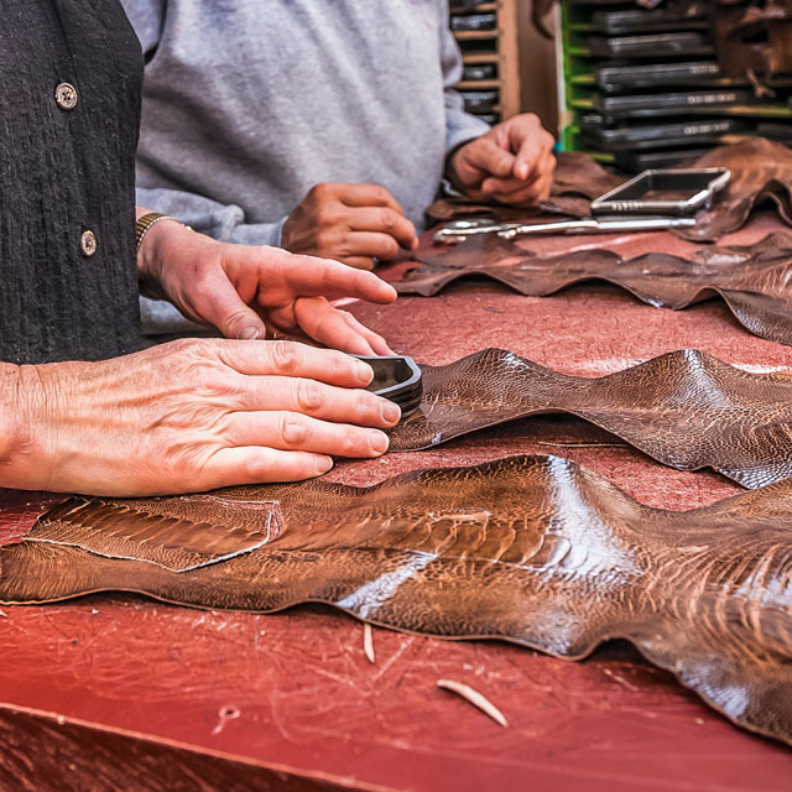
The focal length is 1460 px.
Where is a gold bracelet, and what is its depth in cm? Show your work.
Location: (149, 223)
Edge pixels: (135, 230), (175, 218)
Size in pixels = sqrt((175 - 135)^2 + (230 - 218)^2) = 42 px
Actual size ≈ 2.8 cm
Distance from the camera = focal length * actual size / size in pixels = 1460 * 2.8 / 42 = 97.3 cm
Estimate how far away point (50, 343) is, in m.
0.883
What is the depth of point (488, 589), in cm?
59.7
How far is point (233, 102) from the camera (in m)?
1.171
